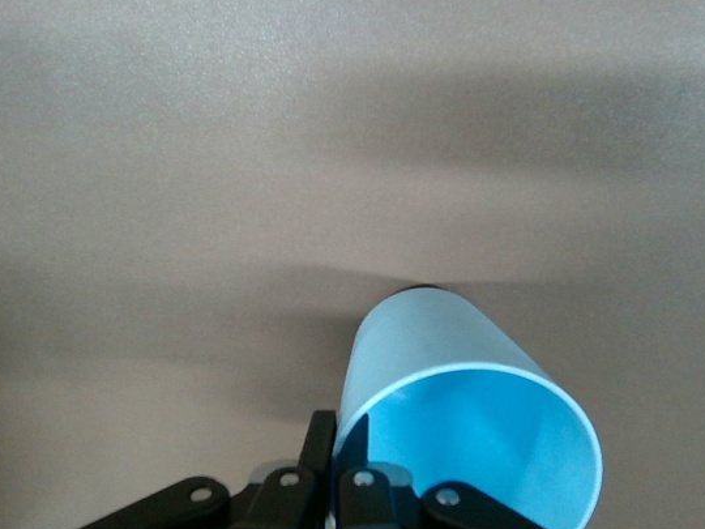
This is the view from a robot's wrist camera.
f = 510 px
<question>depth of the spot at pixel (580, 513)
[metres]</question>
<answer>0.140 m</answer>
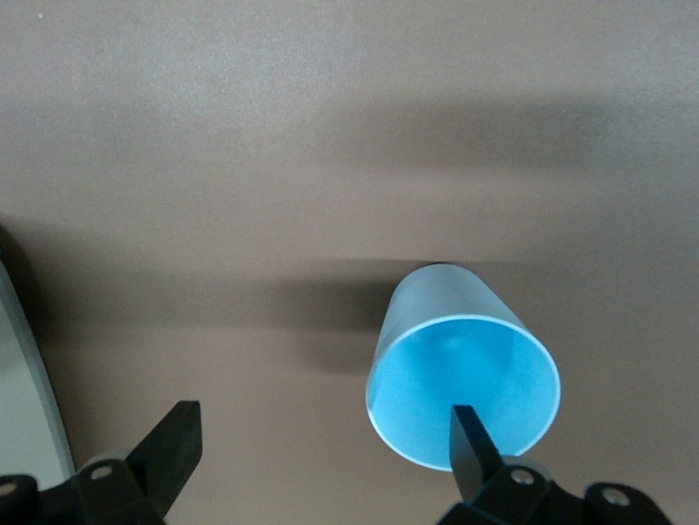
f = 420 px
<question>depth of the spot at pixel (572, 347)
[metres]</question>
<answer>0.250 m</answer>
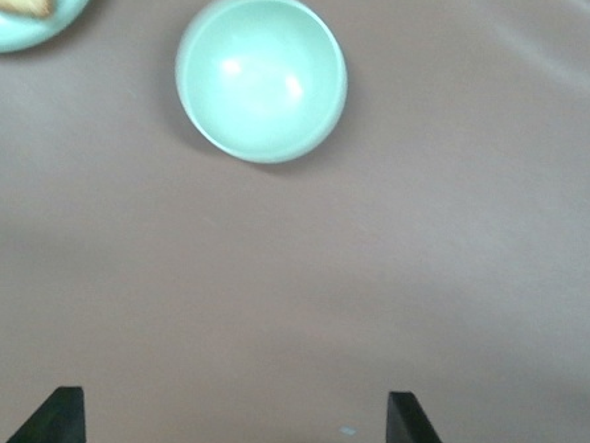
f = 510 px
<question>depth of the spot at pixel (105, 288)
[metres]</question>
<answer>0.465 m</answer>
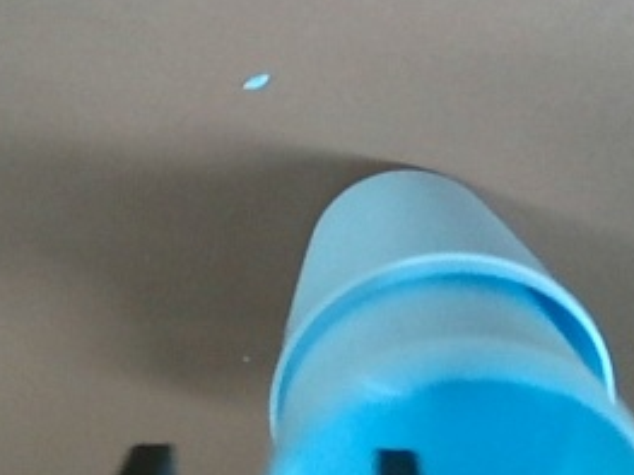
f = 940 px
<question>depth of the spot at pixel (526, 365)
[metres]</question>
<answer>0.167 m</answer>
